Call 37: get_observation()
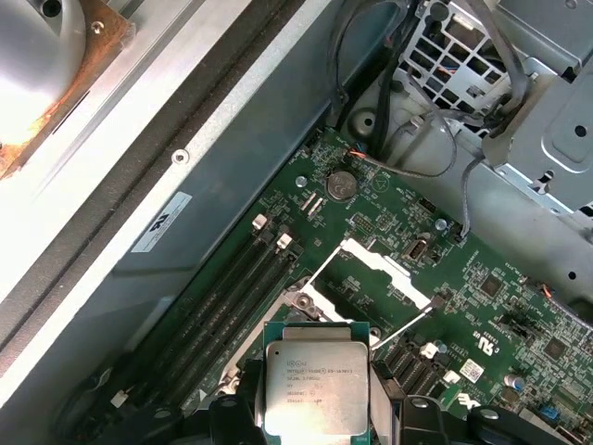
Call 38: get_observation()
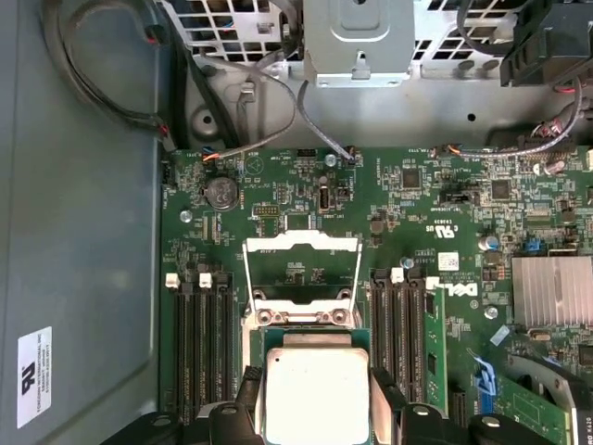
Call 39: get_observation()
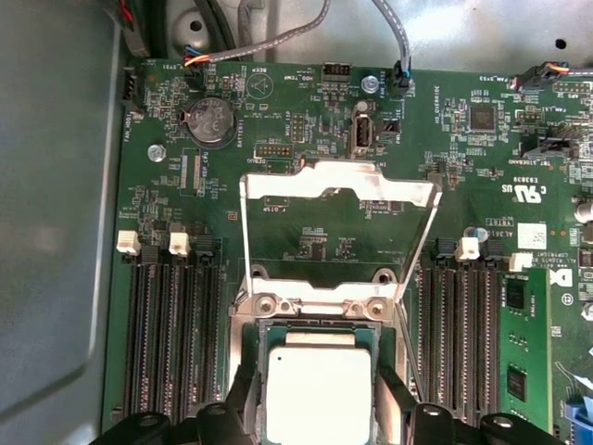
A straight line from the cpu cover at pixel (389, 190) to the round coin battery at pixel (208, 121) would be three inches long.
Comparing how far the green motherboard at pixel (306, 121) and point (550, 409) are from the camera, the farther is the green motherboard at pixel (306, 121).
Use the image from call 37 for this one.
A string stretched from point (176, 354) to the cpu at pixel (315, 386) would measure five inches.
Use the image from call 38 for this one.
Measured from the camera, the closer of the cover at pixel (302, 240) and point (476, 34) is the cover at pixel (302, 240).
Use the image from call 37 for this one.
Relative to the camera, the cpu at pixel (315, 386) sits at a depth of six inches.
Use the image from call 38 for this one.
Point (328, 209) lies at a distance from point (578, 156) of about seven inches.
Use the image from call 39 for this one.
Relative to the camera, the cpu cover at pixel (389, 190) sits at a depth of four inches.
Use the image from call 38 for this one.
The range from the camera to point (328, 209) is nine inches.
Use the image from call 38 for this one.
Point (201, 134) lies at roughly ten inches from the camera.
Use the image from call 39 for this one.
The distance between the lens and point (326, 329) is six inches.
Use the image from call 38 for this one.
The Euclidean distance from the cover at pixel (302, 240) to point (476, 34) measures six inches.
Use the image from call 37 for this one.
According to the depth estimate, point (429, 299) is ten inches from the camera.
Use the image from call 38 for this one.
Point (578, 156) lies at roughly nine inches from the camera.
